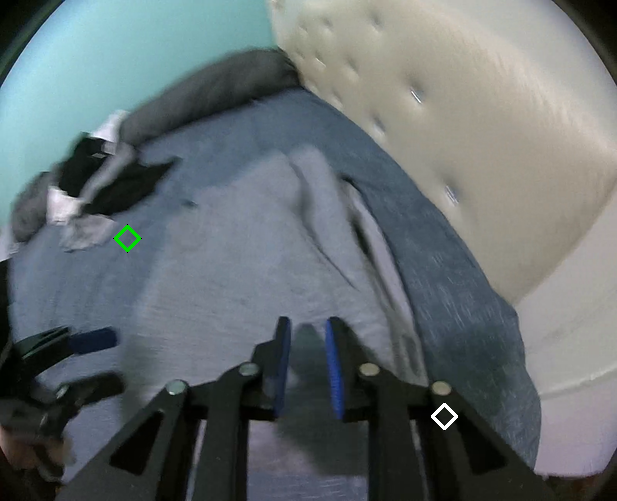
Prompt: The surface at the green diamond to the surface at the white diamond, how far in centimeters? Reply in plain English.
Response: Roughly 57.6 cm in a straight line.

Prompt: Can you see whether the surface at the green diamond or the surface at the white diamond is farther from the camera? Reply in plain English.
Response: The more distant is the surface at the green diamond.

